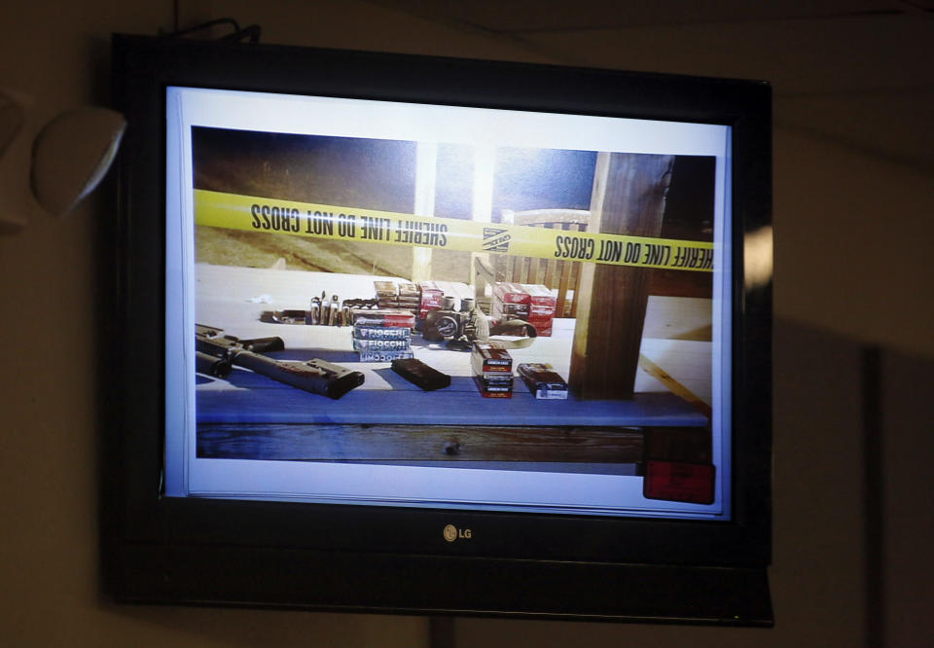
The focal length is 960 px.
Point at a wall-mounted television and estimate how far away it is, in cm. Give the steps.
Position in the image: (438, 337)
Edge pixels: (112, 288), (769, 385)
Apparent size = sqrt((769 - 112)^2 + (385 - 288)^2) = 664 px
Physical size ≈ 80.0 cm
Depth = focal length * physical size / apparent size = 960 * 80.0 / 664 = 115.7 cm
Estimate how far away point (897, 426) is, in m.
1.448
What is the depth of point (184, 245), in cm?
112.9
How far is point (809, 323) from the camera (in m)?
1.477
